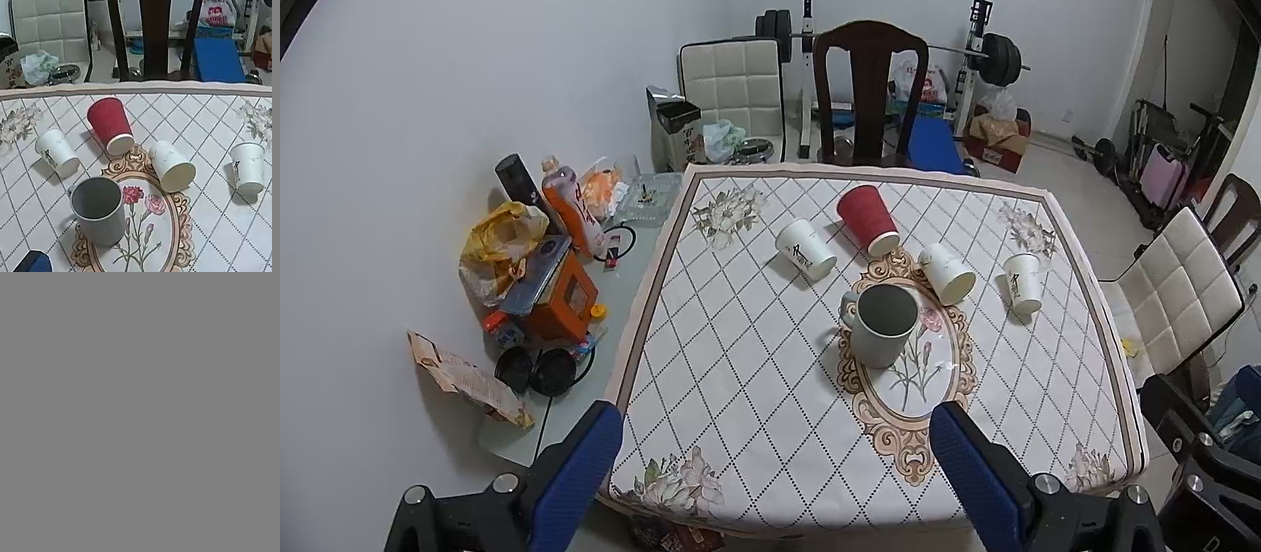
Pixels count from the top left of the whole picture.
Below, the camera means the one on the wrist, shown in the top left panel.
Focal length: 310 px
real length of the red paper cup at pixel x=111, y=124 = 13.4 centimeters.
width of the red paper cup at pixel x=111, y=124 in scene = 8.2 centimeters.
